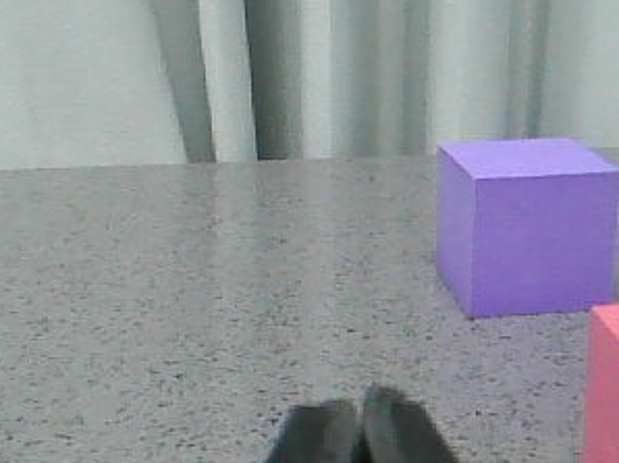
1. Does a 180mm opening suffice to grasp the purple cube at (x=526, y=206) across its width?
yes
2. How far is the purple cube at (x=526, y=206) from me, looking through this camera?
40.1cm
